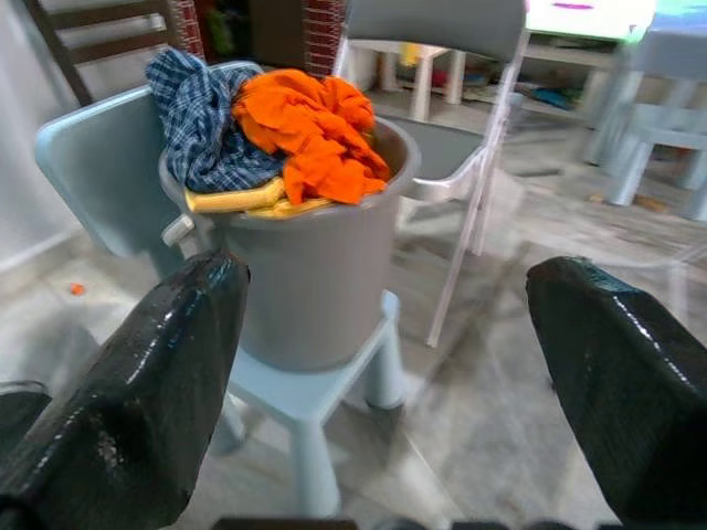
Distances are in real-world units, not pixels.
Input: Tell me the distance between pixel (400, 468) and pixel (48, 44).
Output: 50.4 in
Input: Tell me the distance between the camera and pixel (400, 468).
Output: 35.0 in
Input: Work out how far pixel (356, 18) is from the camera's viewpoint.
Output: 44.4 in
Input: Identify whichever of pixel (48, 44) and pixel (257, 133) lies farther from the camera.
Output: pixel (48, 44)
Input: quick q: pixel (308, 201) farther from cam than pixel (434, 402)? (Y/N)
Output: N
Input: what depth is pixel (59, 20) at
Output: 44.3 in
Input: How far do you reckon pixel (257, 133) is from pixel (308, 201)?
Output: 4.8 in
